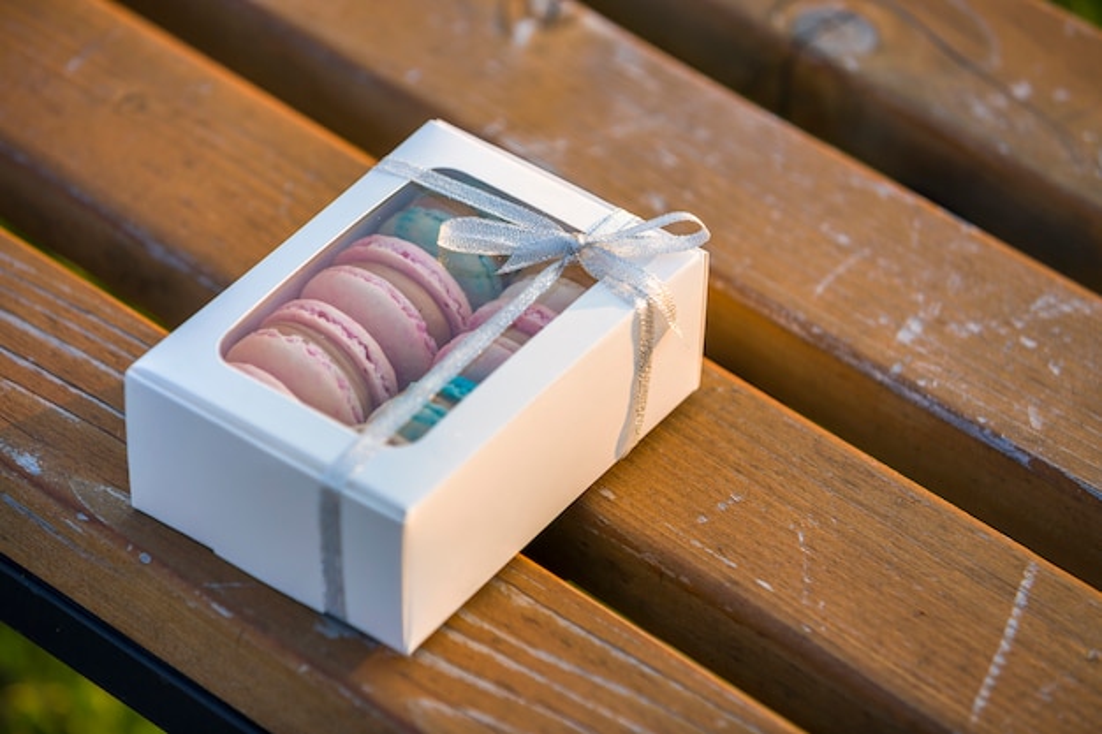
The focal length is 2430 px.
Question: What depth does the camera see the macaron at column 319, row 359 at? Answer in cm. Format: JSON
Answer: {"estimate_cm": 68.4}

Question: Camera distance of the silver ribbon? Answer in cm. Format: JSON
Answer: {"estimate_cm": 71.9}

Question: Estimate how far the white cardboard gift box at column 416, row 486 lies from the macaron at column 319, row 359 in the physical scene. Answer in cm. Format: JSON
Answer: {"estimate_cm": 5.6}

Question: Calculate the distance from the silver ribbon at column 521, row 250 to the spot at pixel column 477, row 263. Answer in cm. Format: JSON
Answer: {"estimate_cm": 1.7}

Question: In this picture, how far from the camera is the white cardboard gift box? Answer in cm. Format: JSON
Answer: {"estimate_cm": 65.0}

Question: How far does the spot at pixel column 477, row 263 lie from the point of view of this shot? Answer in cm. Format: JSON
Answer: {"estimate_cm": 72.9}

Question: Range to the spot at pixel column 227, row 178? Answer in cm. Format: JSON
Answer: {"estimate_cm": 82.6}

